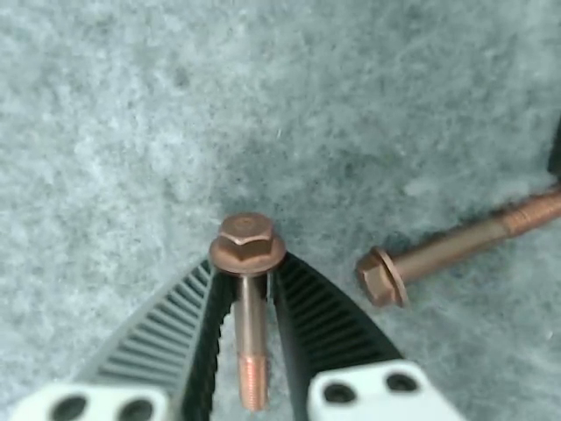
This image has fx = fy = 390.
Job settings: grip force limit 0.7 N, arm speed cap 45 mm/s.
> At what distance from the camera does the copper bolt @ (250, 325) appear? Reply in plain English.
Maybe 11.7 cm.
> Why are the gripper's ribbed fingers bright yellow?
They aren't yellow; the ribbed fingers are black.
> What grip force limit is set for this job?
The grip force limit is 0.7 N.
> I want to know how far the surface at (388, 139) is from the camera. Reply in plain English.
Somewhere near 12.3 cm.
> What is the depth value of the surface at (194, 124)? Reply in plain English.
12.1 cm, roughly.
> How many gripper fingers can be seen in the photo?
Two fingers.
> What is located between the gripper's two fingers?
A copper-coloured bolt with a flanged hex head is between the fingers.
